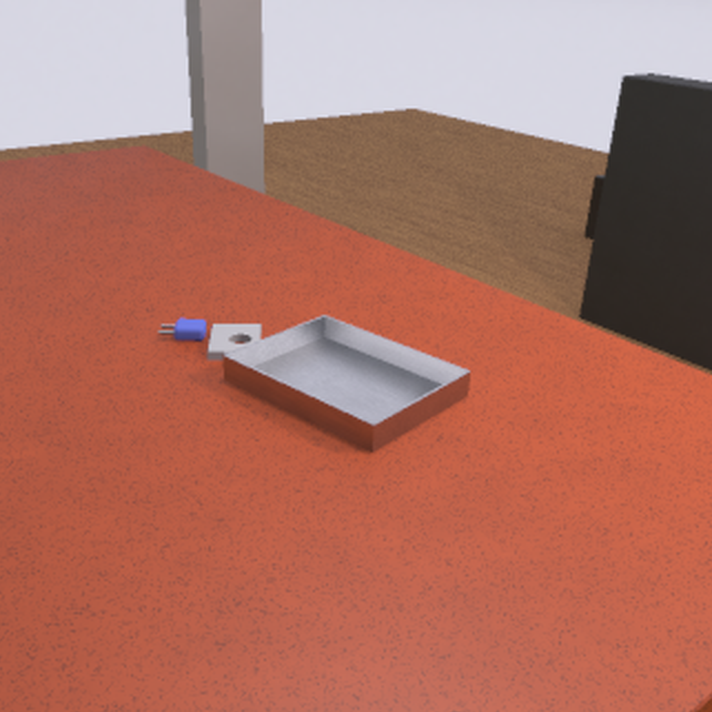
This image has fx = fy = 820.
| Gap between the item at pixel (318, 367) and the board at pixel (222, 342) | 0.009 m |
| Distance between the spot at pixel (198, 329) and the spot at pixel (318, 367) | 0.159 m |
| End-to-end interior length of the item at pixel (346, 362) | 0.207 m |
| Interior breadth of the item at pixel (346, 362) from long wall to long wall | 0.155 m |
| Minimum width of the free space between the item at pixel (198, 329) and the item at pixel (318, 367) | 0.092 m |
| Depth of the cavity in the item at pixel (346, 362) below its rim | 0.027 m |
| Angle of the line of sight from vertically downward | 65 deg |
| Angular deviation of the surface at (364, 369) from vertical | 90 deg |
